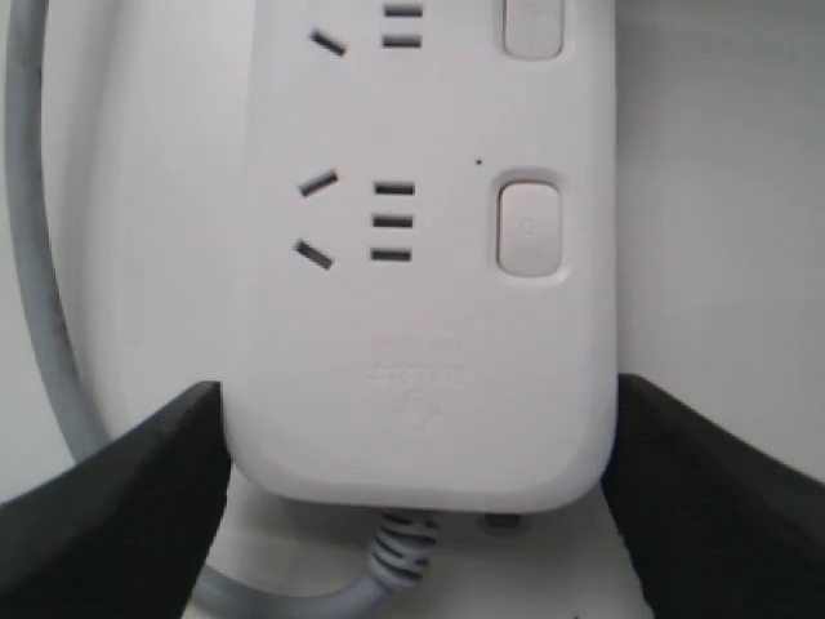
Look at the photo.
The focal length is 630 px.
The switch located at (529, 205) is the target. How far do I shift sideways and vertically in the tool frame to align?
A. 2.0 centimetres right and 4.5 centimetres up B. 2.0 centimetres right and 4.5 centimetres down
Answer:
A
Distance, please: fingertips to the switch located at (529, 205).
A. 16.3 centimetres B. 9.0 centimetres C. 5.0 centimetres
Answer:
C
